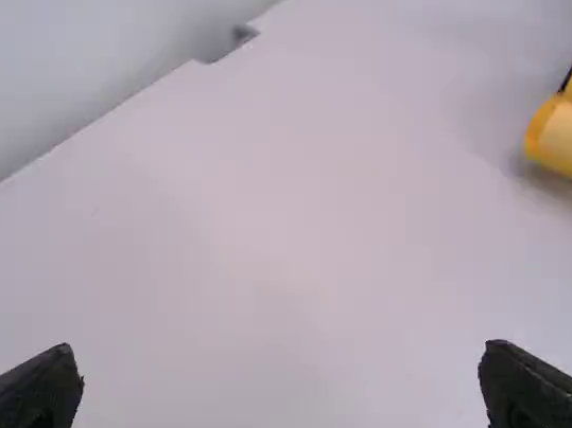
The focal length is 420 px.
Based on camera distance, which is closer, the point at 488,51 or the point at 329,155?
the point at 329,155

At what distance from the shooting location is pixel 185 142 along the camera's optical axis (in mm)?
332

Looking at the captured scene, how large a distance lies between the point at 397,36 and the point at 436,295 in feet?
0.828

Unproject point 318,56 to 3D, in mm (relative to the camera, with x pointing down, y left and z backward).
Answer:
(-141, -29, -371)

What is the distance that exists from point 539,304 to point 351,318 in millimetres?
90

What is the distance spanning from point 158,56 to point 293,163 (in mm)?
220

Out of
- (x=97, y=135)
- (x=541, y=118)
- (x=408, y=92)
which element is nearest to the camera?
(x=541, y=118)

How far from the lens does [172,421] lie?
0.199 meters

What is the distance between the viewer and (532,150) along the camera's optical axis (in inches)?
9.29

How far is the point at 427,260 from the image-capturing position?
0.226m

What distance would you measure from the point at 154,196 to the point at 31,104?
166 millimetres

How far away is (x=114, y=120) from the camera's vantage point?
37.4cm

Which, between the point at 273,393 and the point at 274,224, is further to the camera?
the point at 274,224

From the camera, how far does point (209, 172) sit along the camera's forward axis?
0.303 meters

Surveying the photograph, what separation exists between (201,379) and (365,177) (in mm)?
157

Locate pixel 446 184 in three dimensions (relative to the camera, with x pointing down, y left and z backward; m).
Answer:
(-0.018, -0.098, -0.255)

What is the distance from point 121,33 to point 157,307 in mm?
276

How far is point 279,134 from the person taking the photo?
0.315 m

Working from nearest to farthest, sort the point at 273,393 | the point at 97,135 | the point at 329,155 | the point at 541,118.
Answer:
the point at 273,393 → the point at 541,118 → the point at 329,155 → the point at 97,135

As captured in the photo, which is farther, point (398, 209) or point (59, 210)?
point (59, 210)

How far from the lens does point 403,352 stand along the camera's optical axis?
0.199 metres

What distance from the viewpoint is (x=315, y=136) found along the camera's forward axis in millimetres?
305

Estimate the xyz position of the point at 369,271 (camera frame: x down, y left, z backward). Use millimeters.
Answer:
(32, -46, -228)
